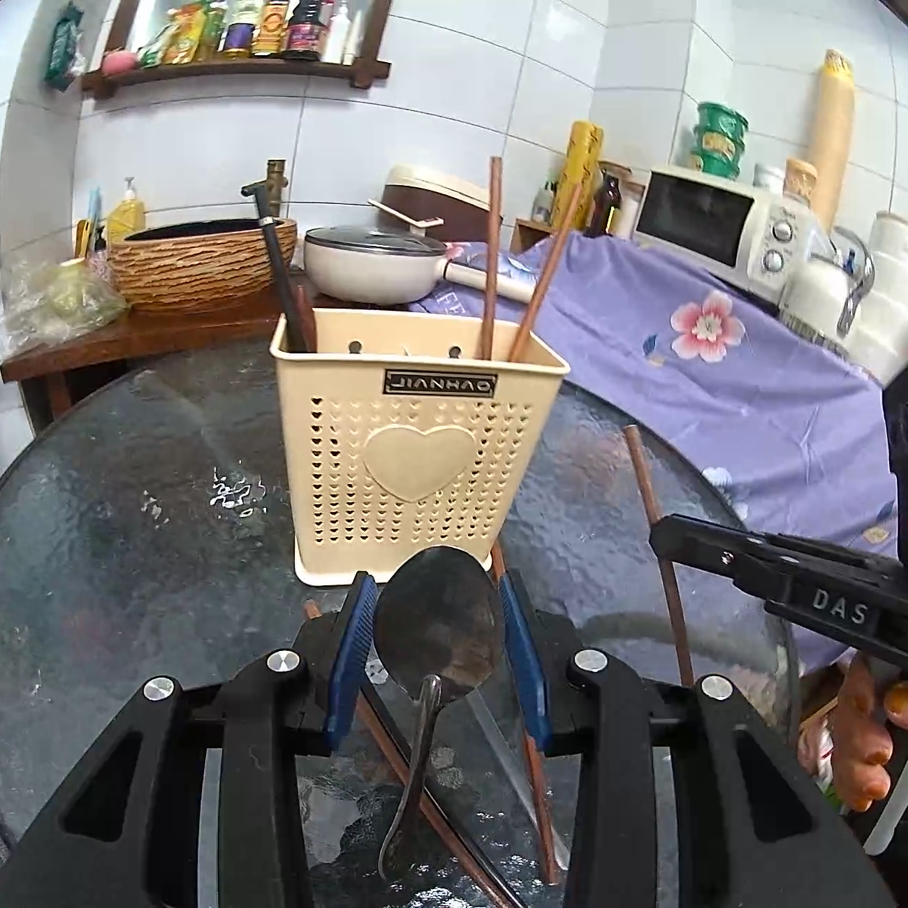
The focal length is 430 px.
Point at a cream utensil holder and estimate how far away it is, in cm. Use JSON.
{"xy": [411, 445], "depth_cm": 20.6}
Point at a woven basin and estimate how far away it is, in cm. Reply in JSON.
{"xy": [202, 266], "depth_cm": 55.1}
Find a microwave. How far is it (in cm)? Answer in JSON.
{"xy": [749, 235], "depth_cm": 61.7}
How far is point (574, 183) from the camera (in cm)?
96.9
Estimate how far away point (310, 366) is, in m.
0.17
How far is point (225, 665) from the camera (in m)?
0.20
